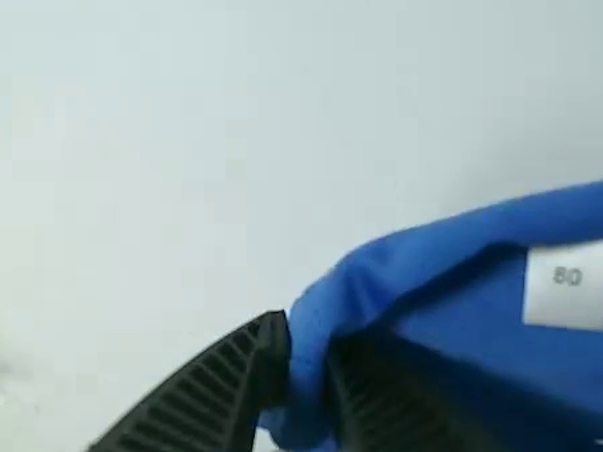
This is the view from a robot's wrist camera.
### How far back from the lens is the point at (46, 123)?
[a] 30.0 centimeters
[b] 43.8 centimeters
[b]

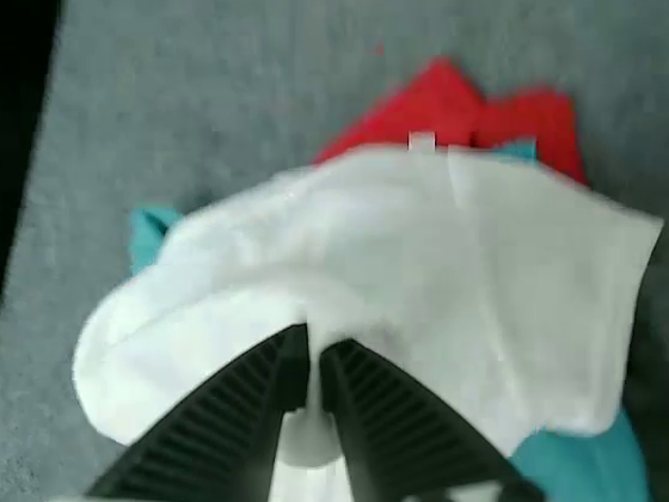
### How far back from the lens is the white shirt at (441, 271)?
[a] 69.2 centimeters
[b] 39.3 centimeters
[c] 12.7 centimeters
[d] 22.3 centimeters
[d]

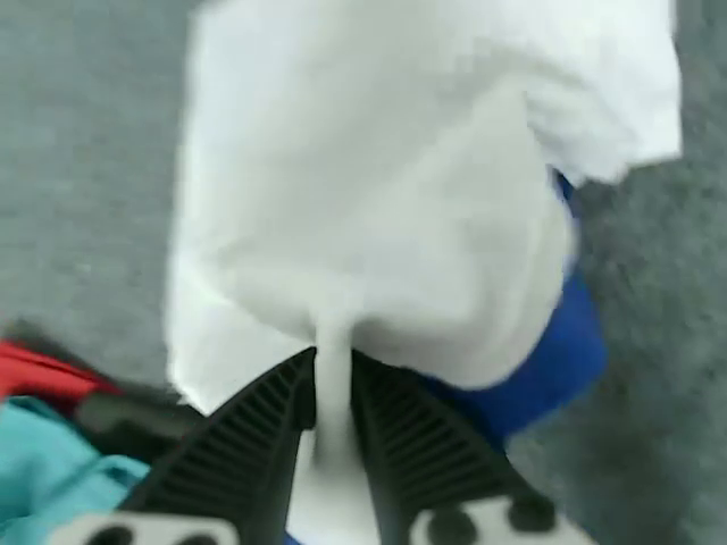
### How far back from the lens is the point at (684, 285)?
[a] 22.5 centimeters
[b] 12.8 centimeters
[a]

